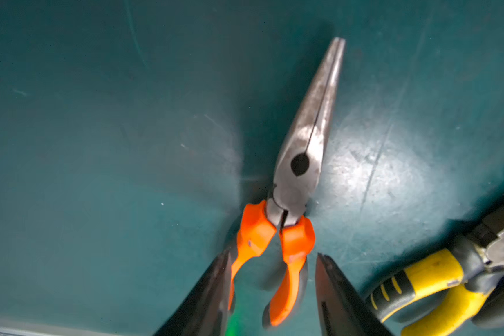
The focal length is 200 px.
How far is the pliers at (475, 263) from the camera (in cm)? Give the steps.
Actual span ≈ 3.5 cm
Opposite edges: (458, 236), (492, 290)
Apparent span = √((492 - 458)² + (290 - 236)²) = 64 px
Depth = focal length · actual span / apparent span = 200 · 3.5 / 64 = 10.9 cm
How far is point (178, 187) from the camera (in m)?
0.112
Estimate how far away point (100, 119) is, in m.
0.097
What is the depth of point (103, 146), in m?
0.104
